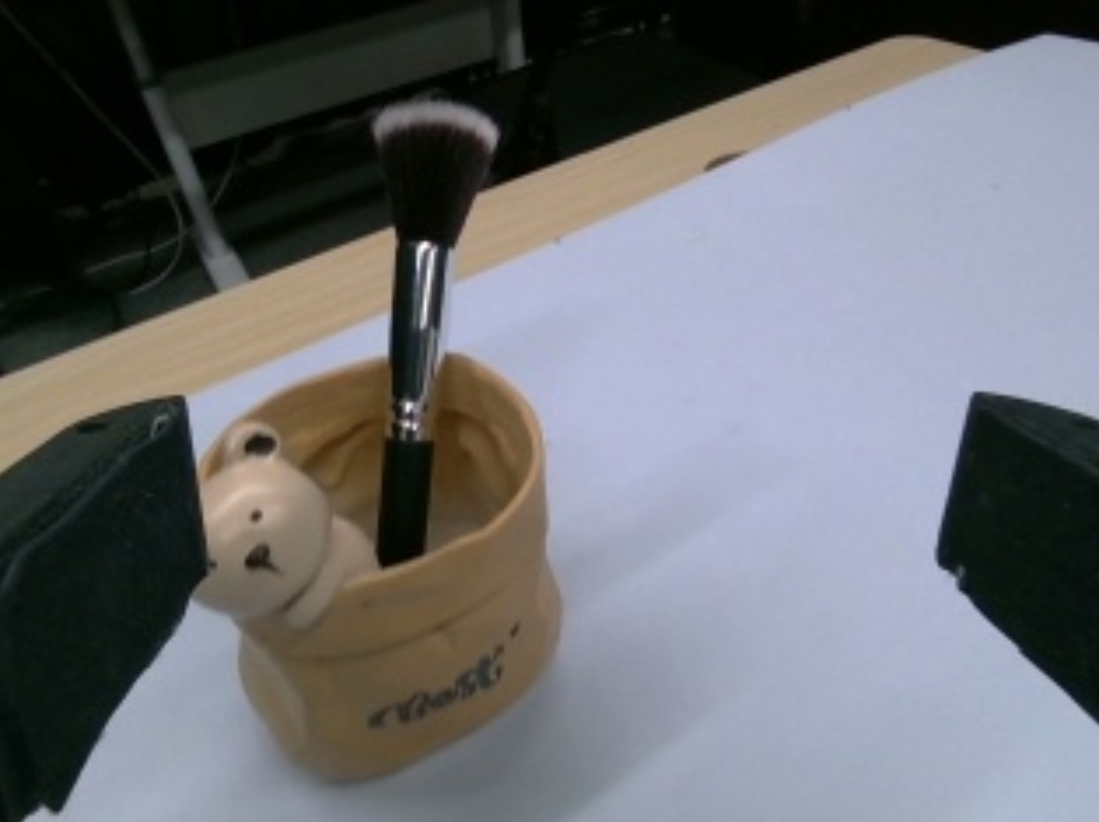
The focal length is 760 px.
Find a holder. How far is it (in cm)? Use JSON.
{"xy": [376, 673], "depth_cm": 15.8}
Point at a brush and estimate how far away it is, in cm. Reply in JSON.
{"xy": [432, 134], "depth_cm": 17.1}
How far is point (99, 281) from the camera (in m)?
1.608
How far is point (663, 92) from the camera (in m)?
0.976
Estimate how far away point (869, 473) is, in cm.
24.4
